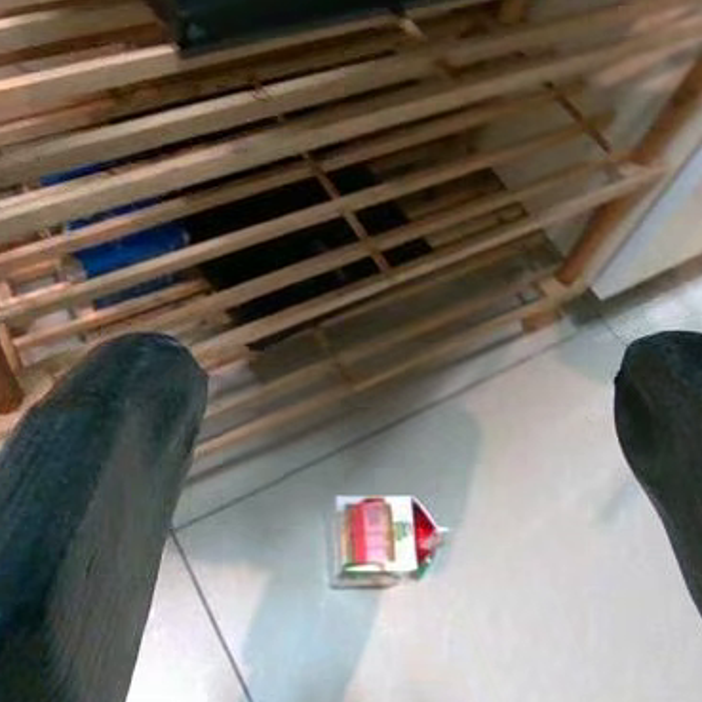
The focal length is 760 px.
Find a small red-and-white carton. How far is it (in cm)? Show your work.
Position in the image: (383, 543)
Opposite edges: (333, 541), (442, 541)
Size in pixels = 442 - 333 = 109 px
True size ~ 10.5 cm
Depth = focal length * true size / size in pixels = 760 * 10.5 / 109 = 73.2 cm
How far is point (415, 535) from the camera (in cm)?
71.1
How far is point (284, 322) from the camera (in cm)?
58.4
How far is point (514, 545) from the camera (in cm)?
77.7
